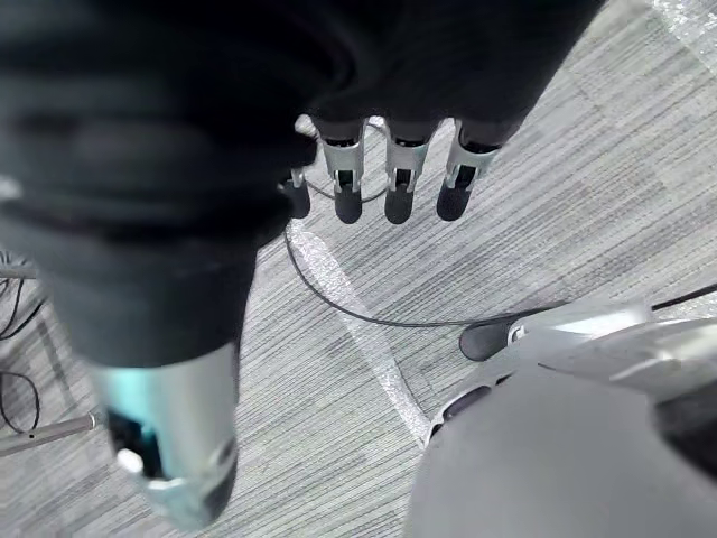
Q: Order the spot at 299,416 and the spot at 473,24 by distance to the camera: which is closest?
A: The spot at 473,24 is closer to the camera.
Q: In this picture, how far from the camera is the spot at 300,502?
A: About 69.3 centimeters.
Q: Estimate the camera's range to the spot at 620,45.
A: About 54.7 centimeters from the camera.
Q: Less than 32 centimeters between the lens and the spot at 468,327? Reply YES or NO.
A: NO
